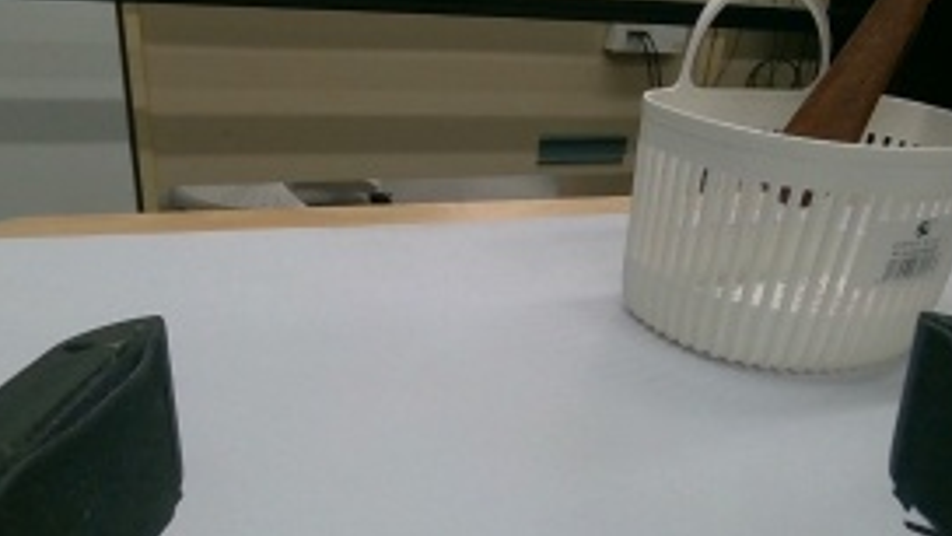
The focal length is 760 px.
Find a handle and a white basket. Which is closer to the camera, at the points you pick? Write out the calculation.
Handle: at (820, 15), depth: about 37.1 cm
White basket: at (792, 236), depth: about 29.7 cm
Compare the depths: 29.7 < 37.1
Closer: white basket
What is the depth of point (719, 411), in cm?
29.5
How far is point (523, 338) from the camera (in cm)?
34.1
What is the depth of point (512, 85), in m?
1.54
